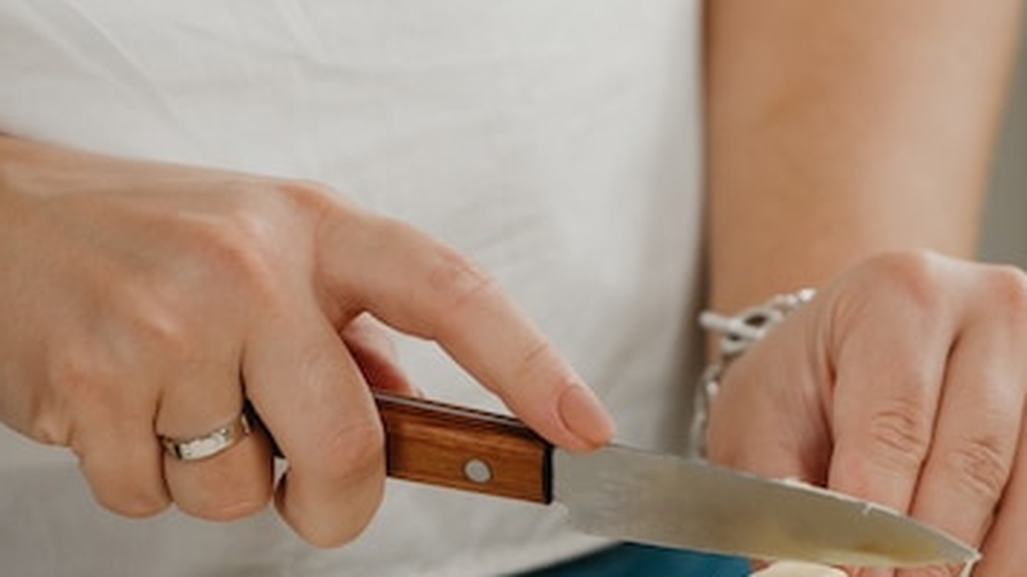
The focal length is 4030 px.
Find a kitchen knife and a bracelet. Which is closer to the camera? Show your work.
Kitchen knife: at (653, 491), depth ~ 93.8 cm
Bracelet: at (734, 350), depth ~ 107.5 cm
Compare the depths: 93.8 < 107.5
Answer: kitchen knife
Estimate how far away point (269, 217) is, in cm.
90.7
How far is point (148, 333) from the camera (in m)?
0.897
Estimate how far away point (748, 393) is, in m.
1.042
